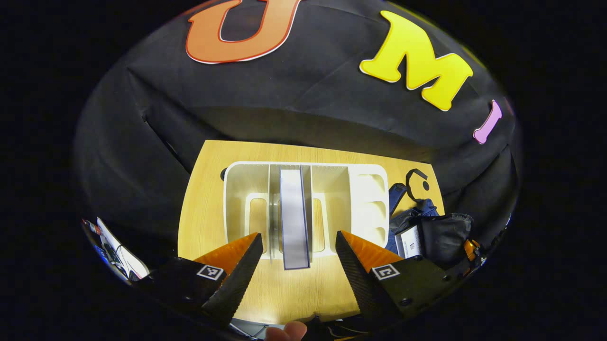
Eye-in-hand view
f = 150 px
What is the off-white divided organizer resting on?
The light wooden table
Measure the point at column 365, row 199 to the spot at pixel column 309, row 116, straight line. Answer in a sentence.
The direct distance between the point at column 365, row 199 and the spot at pixel column 309, row 116 works out to 285 millimeters.
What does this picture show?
A wide-angle view of a two-fingered gripper in front of an off-white compartment organizer on a wooden table, with black fabric behind it.
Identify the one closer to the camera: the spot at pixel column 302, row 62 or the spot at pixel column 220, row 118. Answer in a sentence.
Between the spot at pixel column 302, row 62 and the spot at pixel column 220, row 118, the lens is nearest to the spot at pixel column 302, row 62.
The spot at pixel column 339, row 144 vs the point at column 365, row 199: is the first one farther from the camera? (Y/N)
Y
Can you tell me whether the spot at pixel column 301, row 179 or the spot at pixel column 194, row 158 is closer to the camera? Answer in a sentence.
When the spot at pixel column 301, row 179 and the spot at pixel column 194, row 158 are compared by distance to the camera, the closer is the spot at pixel column 301, row 179.
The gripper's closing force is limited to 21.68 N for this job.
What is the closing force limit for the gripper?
21.68 N
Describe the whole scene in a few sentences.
A light wooden table holds an off-white divided organizer, with a flat, pale rectangular item with dark edges at its middle. Two dark gripper fingers with orange parts and printed markers reach in from the bottom. Black fabric surrounds the table, with colorful letters on it at the top and some dark items to the right.
